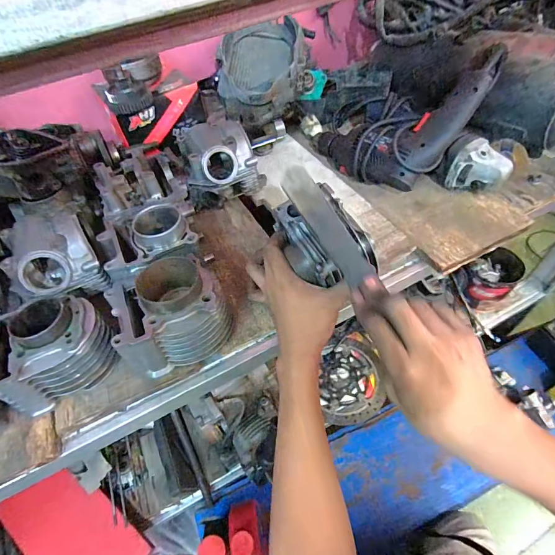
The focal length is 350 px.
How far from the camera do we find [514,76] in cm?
53.3

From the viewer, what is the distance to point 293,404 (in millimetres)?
389

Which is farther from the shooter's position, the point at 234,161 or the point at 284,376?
the point at 234,161

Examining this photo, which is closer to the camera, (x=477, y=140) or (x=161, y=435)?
(x=477, y=140)

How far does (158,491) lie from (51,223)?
2.273 feet

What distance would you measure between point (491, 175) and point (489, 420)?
15.16 inches

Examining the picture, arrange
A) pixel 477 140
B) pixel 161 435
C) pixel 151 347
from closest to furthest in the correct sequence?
pixel 151 347 < pixel 477 140 < pixel 161 435

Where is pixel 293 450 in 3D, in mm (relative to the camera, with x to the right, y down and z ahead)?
(17, 183, 372)

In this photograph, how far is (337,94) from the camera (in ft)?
2.227

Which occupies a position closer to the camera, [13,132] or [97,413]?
[97,413]

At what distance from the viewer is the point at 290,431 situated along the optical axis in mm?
379

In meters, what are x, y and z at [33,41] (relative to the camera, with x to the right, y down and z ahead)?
(-0.086, -0.083, 0.124)

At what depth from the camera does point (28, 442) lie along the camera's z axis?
383 millimetres

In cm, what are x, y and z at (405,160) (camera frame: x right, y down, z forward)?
(19.0, -17.3, 52.0)

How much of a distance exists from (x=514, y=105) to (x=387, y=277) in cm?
34.7

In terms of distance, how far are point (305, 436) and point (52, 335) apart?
0.289 m

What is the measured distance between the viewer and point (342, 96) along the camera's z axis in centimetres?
67.4

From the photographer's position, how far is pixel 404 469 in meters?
0.850

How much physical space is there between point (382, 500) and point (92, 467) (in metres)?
0.668

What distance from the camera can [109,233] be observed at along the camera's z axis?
495 mm

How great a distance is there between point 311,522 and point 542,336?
0.927 meters

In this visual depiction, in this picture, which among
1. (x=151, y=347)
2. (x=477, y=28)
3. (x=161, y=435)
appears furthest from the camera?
(x=161, y=435)

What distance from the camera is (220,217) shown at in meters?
0.590
